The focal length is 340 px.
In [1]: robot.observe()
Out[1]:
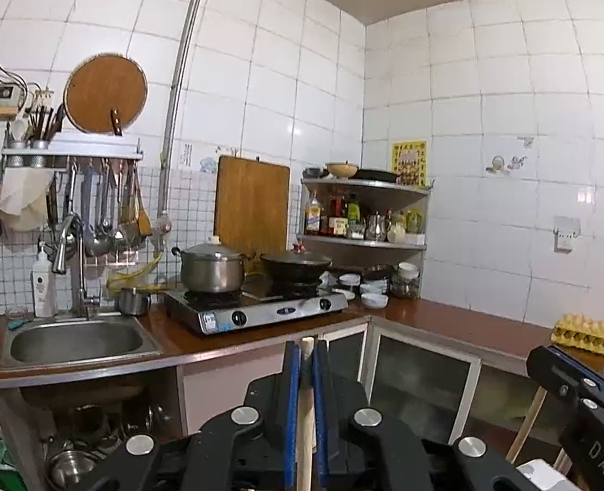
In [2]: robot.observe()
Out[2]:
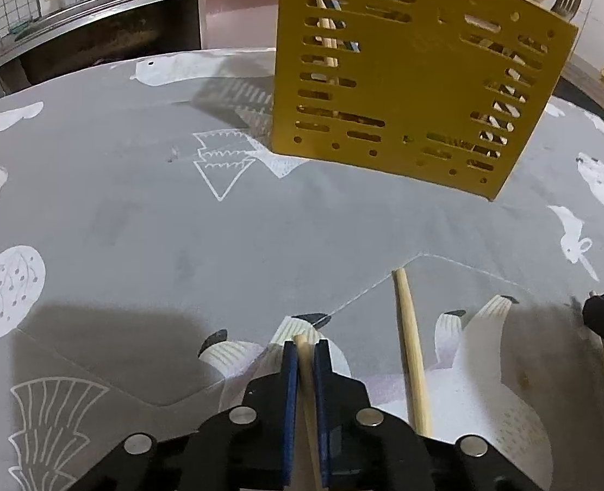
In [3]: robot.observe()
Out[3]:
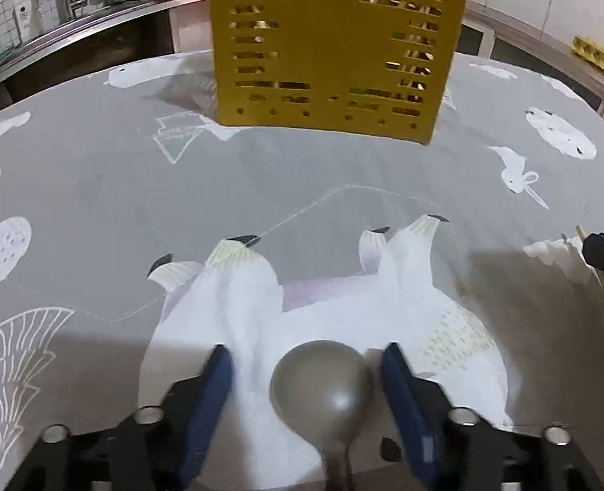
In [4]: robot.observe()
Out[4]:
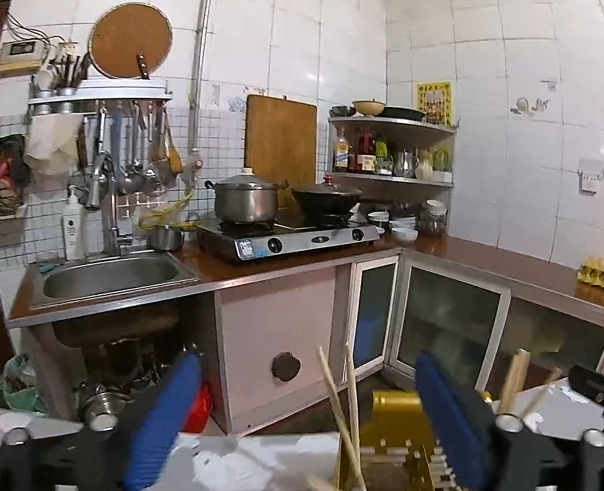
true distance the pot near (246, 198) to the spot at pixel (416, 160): 3.5 feet
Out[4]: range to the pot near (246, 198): 3.9 feet
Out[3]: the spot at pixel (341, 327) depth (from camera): 0.4 feet
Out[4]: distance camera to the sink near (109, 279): 3.1 feet
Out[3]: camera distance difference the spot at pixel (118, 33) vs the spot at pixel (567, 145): 1.6 feet
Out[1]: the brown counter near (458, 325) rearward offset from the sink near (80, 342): 1.7 feet
